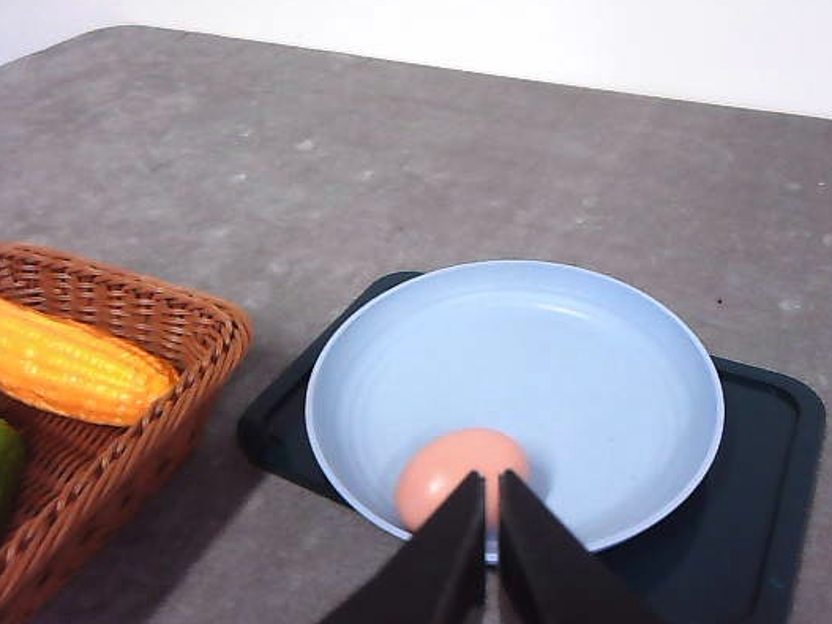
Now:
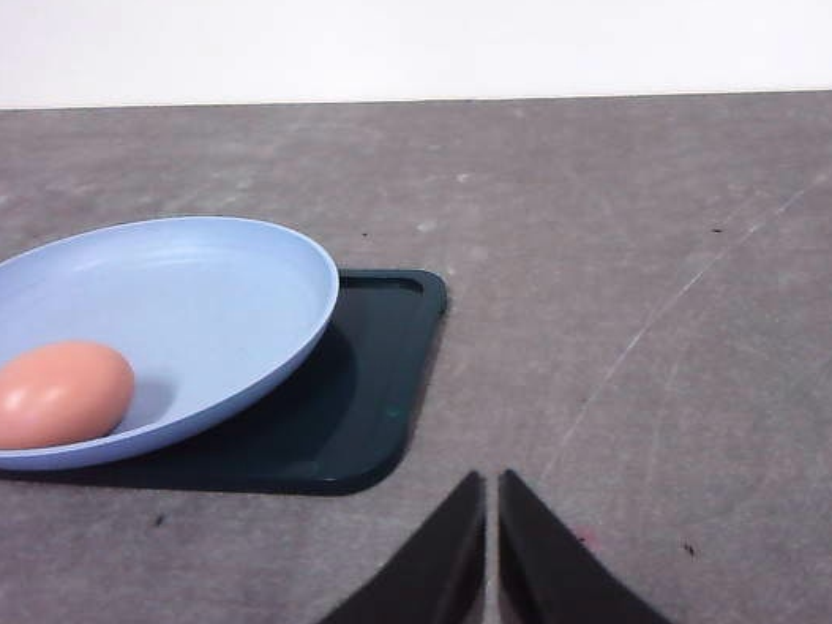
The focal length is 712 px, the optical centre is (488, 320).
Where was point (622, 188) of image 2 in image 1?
out of view
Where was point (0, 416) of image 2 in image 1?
[421, 497]
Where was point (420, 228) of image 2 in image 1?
[783, 306]
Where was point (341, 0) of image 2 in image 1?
out of view
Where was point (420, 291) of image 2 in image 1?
[796, 410]
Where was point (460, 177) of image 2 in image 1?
[826, 239]
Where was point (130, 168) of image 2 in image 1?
[478, 157]
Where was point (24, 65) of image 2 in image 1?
[385, 17]
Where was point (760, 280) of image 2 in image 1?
out of view
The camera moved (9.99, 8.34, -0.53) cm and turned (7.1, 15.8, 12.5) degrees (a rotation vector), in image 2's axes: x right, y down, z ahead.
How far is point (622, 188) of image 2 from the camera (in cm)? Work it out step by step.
Same point in image 1: out of view, so can't triangulate
Estimated depth ≈ 50.9 cm
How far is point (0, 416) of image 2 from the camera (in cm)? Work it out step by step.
Same point in image 1: (421, 497)
Lens distortion: small
Corrected for the turn = (421, 497) rotated by (-7.1, -15.8, -12.5) degrees = (262, 642)
Shift in x = 262 - 0 = 262 px
Pixels from centre = 262 - 488 = -226 px
Depth = (focal length · move right - pixels from centre · move ahead) / shift = (712 · 9.99 - (-226) · (-0.53)) / 262 = (7112.88 - 119.78) / 262 = 6993.1 / 262 = 26.7 cm
